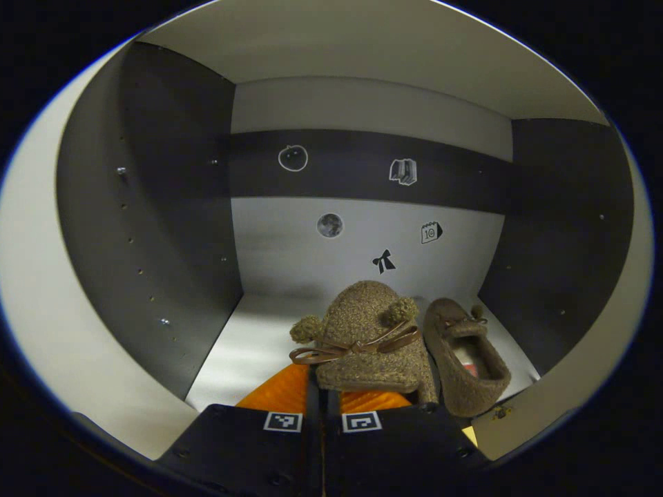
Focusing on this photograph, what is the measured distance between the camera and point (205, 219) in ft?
0.811

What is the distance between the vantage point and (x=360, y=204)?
32.6 cm

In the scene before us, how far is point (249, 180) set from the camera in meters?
0.307

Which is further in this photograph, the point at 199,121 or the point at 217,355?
the point at 217,355

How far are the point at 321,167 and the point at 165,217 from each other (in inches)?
8.74

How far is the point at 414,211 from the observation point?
0.330 meters

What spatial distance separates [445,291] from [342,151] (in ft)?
1.150

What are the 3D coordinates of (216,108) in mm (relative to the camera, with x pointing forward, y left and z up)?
(212, 153, 217)

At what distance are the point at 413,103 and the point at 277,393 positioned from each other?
406 mm

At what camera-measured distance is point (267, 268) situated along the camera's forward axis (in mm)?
372

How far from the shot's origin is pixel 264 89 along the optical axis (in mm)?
242

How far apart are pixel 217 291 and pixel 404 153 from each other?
1.182ft

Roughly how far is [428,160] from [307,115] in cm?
19.6

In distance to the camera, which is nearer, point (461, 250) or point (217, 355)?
point (217, 355)

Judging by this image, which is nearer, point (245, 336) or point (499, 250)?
point (245, 336)

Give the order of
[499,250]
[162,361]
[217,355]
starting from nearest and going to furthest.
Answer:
[162,361] → [217,355] → [499,250]

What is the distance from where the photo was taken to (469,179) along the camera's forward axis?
302 millimetres

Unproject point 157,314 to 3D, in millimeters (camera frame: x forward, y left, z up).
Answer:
(147, 160, -69)

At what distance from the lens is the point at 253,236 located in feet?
1.140

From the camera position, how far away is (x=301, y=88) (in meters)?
0.244

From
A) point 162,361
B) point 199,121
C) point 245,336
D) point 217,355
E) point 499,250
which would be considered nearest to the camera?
point 162,361

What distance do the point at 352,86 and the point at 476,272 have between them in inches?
17.25

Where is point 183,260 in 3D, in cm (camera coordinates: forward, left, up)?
(20.2, 16.1, -1.5)
